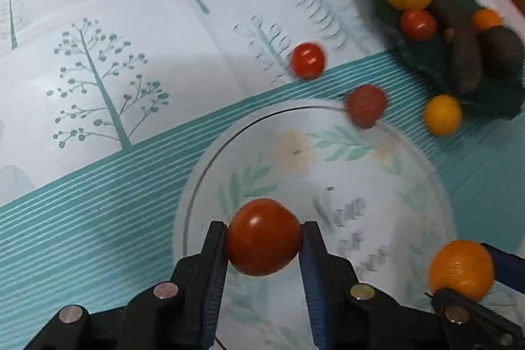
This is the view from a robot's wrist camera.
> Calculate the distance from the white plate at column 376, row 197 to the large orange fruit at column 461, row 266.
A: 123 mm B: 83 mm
B
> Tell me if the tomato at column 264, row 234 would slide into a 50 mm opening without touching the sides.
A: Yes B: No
A
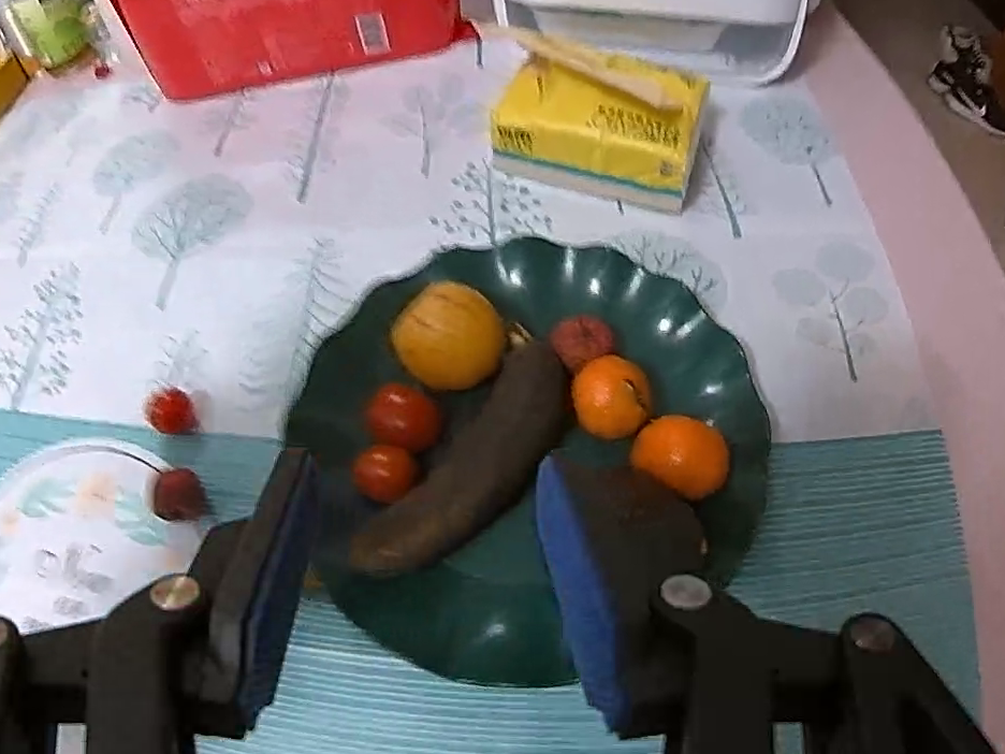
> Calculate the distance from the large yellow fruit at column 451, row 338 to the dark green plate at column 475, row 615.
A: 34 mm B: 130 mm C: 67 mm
B
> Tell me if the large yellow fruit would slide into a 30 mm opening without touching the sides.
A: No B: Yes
A
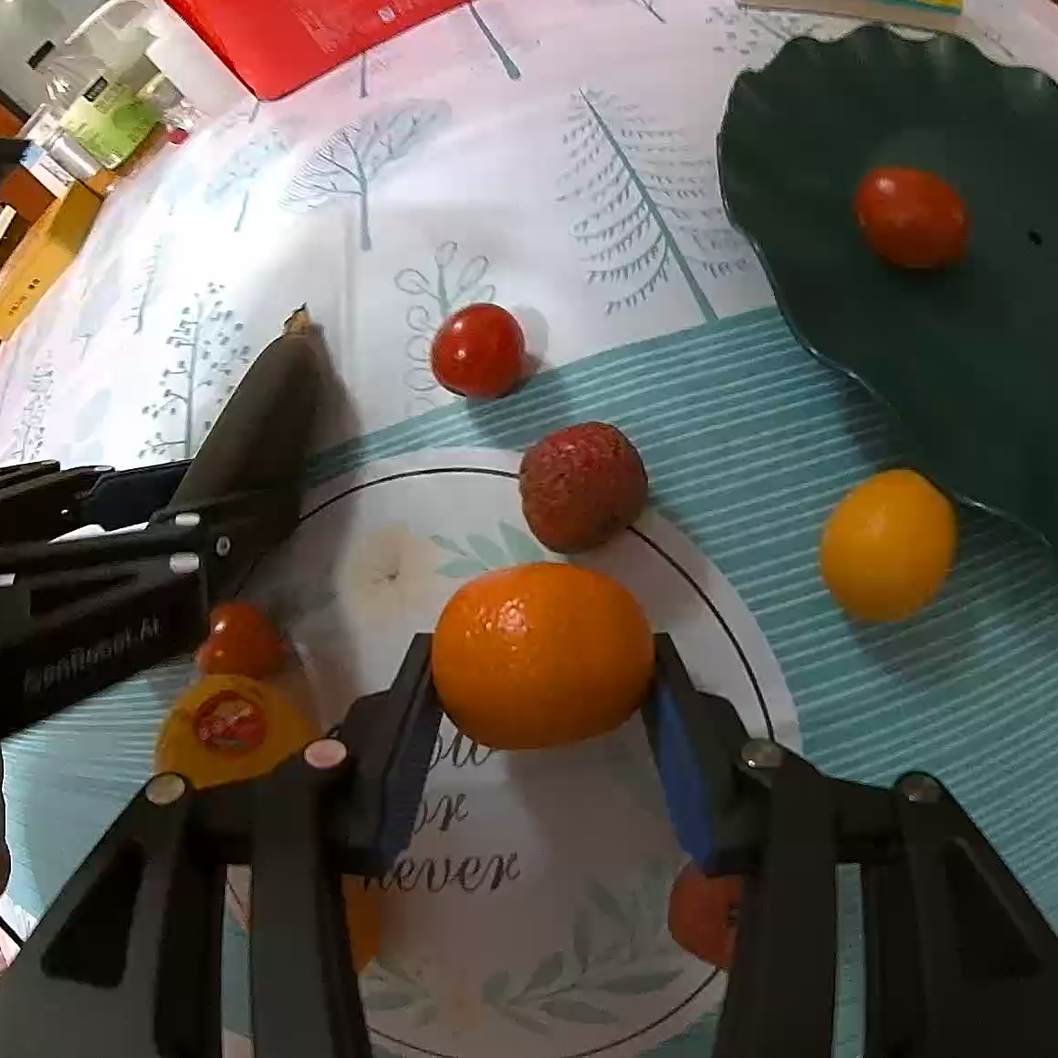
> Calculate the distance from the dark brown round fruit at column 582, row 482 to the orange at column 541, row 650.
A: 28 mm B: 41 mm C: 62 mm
B
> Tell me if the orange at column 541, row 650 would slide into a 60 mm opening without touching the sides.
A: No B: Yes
B
